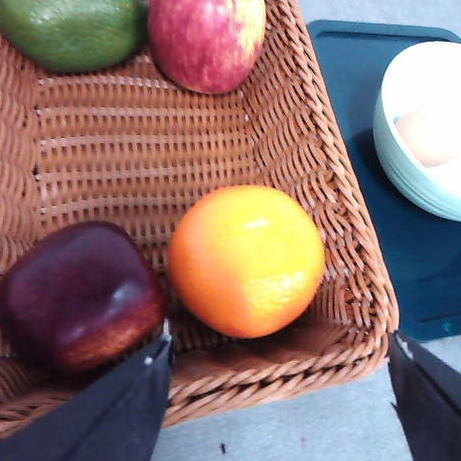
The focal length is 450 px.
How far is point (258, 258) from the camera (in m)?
0.205
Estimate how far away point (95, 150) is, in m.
0.270
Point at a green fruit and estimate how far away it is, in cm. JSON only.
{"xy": [72, 29], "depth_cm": 25.1}
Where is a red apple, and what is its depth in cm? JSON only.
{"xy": [206, 39], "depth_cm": 25.7}
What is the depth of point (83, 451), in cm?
7.7
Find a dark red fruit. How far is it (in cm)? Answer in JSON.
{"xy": [79, 295], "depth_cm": 17.9}
